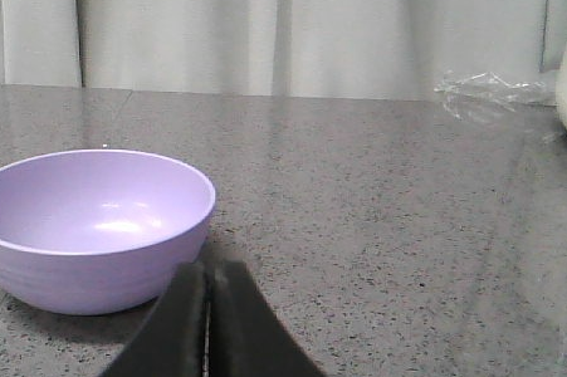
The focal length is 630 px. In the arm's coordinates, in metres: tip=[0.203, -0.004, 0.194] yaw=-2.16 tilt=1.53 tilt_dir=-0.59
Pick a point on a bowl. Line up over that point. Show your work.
Bowl: at (88, 228)
Going straight down, the gripper lands: below the image
Error right in the image ≈ -0.065 m
Error up in the image ≈ 0.236 m
Image right, in the arm's axes = (cos(yaw), sin(yaw)) = (cos(-2.16), sin(-2.16)) = (-0.556, -0.831)
Image up, in the arm's axes = (-sin(yaw), cos(yaw)) = (0.831, -0.556)
Move = error right × image right + error up × image up = -0.065 × (-0.556, -0.831) + 0.236 × (0.831, -0.556) = (0.232, -0.077) m
Goal = tip + move = (0.203, -0.004) + (0.232, -0.077) = (0.435, -0.081) m
Length of the move = √(0.232² + (-0.077)²) = 0.244 m
Lined up before the move (within 0.02 m)? 0.244 ≥ 0.02, so no
